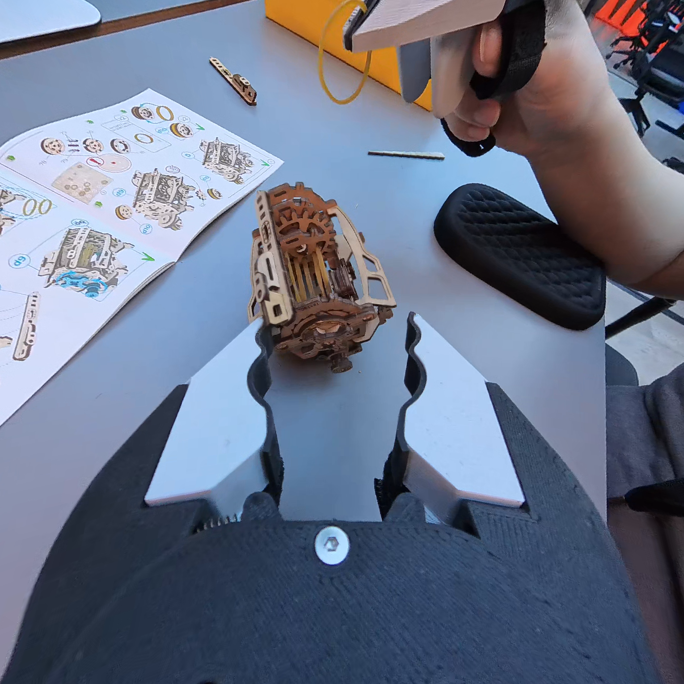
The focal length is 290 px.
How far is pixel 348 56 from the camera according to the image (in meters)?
0.395

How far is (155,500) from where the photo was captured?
0.061 meters

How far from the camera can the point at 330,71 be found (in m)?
0.382

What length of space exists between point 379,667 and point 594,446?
0.868ft

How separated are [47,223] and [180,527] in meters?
0.226

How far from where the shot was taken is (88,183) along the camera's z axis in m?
0.204

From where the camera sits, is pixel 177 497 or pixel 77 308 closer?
pixel 177 497

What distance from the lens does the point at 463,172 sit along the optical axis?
35.5cm

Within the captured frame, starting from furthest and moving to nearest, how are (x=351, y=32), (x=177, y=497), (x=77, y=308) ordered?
1. (x=77, y=308)
2. (x=351, y=32)
3. (x=177, y=497)

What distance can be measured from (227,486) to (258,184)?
0.257 metres

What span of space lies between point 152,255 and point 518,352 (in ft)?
0.940

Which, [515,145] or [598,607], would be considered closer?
[598,607]

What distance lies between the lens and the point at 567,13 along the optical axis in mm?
154

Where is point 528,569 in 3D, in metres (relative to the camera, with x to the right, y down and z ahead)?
(0.032, 0.039, 0.050)

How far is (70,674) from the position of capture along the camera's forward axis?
0.038 metres

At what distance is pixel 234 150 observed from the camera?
267 mm

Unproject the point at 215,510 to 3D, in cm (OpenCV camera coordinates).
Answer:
(-2.8, 3.7, 6.4)

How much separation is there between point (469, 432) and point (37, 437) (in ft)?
0.628

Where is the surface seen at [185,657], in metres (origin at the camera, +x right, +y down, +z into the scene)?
(-0.021, 0.043, 0.039)

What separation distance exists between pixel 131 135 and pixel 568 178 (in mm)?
370

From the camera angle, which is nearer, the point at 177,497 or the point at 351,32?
the point at 177,497

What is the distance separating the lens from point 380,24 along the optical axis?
0.379 ft

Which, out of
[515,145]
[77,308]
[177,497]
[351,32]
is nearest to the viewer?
[177,497]
